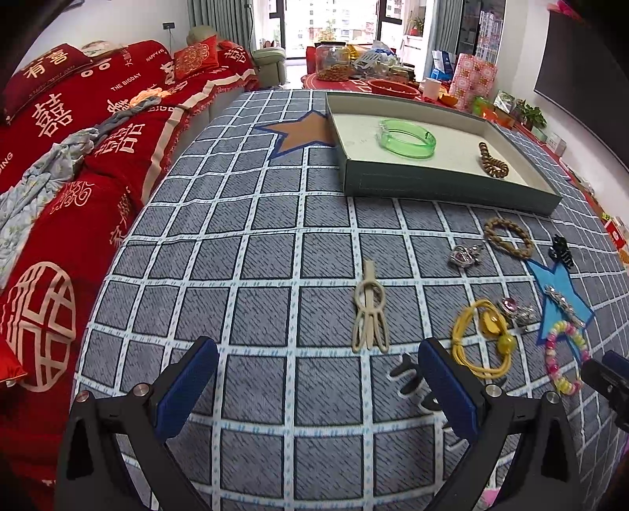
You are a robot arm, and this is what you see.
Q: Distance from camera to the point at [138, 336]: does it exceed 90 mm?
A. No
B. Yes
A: B
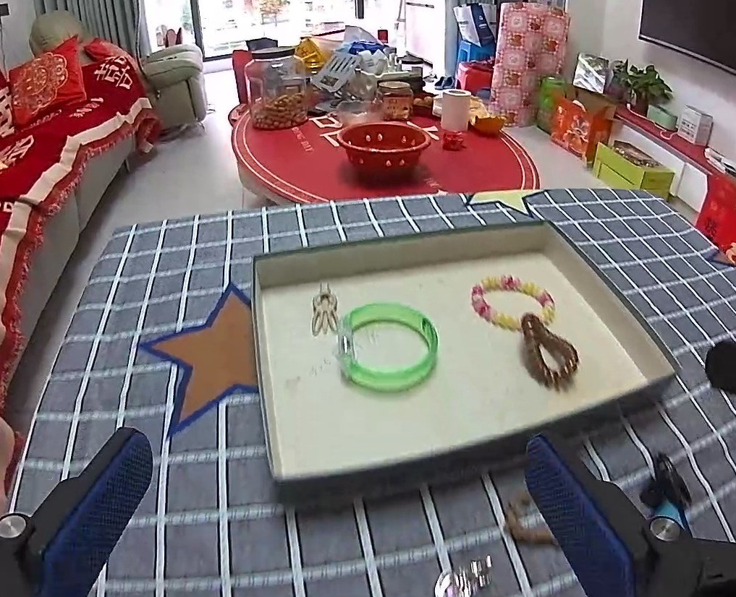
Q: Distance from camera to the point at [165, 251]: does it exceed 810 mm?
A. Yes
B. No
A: B
